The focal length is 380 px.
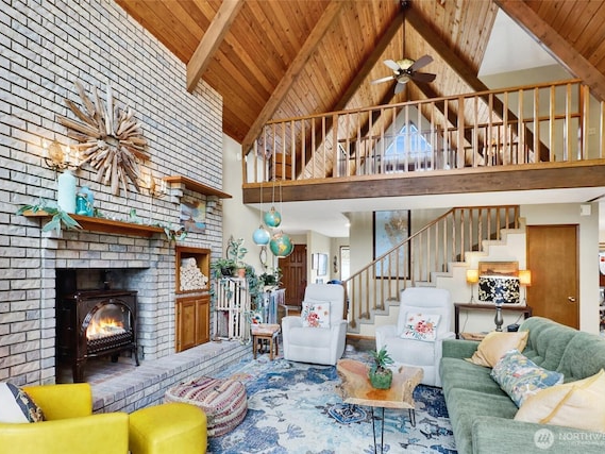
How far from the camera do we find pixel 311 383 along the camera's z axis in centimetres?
402

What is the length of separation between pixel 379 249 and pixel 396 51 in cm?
406

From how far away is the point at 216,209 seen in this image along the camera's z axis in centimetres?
520

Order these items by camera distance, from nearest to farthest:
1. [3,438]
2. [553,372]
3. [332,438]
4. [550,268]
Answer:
[3,438] → [553,372] → [332,438] → [550,268]

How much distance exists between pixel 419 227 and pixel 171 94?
5368mm

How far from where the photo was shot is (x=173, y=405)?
2.39 metres

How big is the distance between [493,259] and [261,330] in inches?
147

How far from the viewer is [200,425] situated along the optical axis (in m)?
2.24

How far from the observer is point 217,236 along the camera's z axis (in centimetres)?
525

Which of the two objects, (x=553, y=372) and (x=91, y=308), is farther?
(x=91, y=308)

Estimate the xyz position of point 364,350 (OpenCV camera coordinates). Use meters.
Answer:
(0.93, 1.87, 5.72)

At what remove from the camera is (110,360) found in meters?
3.75

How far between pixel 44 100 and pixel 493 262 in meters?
6.00

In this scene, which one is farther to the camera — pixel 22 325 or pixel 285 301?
pixel 285 301

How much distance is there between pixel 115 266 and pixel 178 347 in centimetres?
127

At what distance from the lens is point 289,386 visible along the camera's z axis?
391 cm

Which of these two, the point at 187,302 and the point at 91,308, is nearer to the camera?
the point at 91,308

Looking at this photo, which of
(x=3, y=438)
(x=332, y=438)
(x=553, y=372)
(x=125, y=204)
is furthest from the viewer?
(x=125, y=204)

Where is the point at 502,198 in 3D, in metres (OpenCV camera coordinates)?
(2.66, -0.38, 5.09)

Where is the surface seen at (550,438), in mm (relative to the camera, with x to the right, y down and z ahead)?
(1100, 941, 1703)

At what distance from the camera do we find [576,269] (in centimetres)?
595

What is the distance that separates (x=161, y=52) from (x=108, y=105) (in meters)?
1.14

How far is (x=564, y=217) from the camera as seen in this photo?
6002mm
